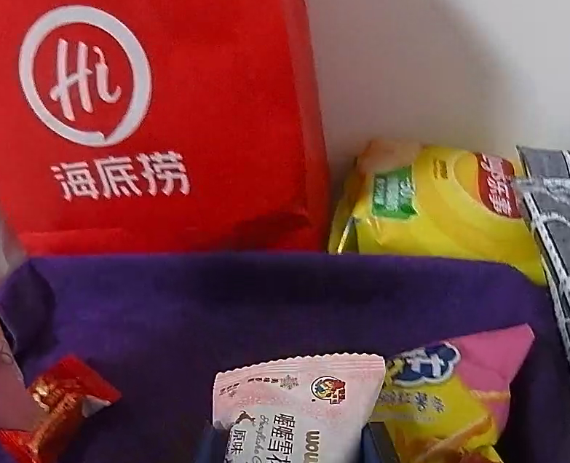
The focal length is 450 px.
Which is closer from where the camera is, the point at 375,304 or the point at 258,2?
the point at 258,2

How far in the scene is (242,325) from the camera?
0.254 metres

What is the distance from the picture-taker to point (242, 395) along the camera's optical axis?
0.120 m

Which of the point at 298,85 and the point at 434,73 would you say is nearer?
the point at 298,85

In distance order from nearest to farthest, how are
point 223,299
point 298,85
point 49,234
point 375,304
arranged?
point 298,85, point 375,304, point 223,299, point 49,234

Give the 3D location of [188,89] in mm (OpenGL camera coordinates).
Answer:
(-46, 70, -207)

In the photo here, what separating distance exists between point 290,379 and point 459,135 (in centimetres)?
25.9

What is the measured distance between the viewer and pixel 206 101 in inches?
8.27

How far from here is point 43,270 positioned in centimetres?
28.5

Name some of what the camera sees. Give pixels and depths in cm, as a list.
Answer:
- purple cloth (207, 319): 26.1 cm
- yellow chips bag (440, 203): 26.3 cm
- small red candy packet (57, 407): 19.7 cm

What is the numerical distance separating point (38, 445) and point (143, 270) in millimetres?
125

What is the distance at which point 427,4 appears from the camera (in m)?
0.262

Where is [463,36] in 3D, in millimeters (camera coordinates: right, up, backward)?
(119, 139, -271)

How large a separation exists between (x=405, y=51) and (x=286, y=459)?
0.897ft

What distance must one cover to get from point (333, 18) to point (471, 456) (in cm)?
26.9

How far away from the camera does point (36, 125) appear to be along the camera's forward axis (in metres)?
0.232

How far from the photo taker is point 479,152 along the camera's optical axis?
318mm

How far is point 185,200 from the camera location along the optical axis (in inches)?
9.89
